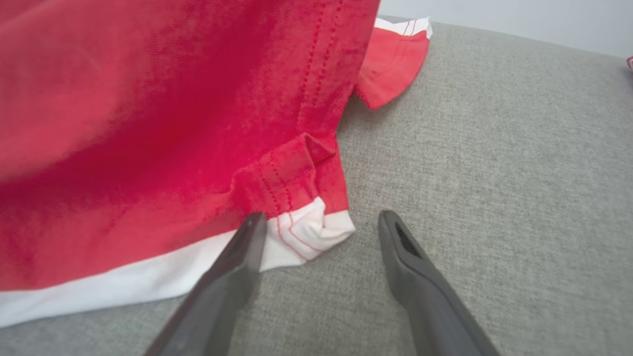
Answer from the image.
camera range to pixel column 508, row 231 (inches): 4
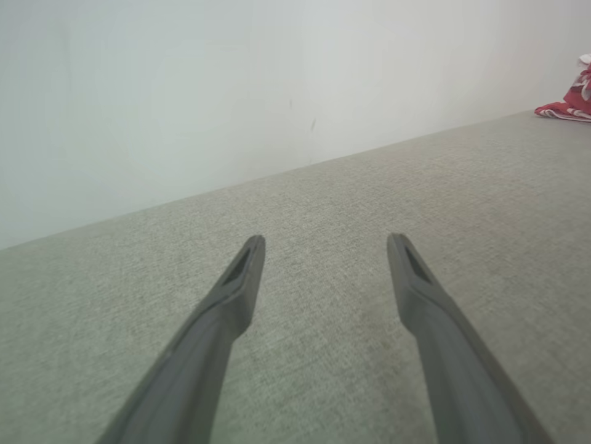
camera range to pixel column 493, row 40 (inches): 21
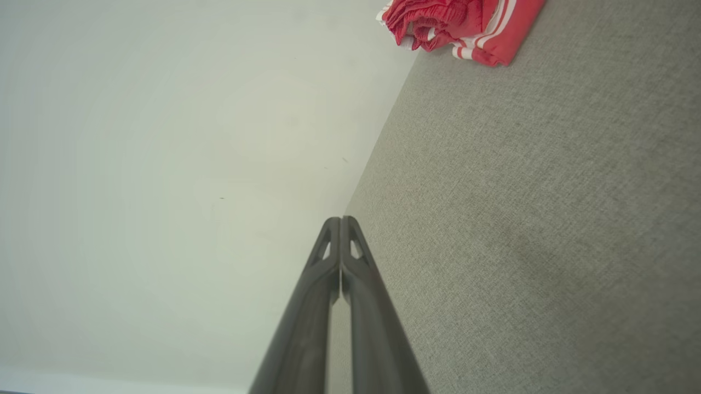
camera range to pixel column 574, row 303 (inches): 5
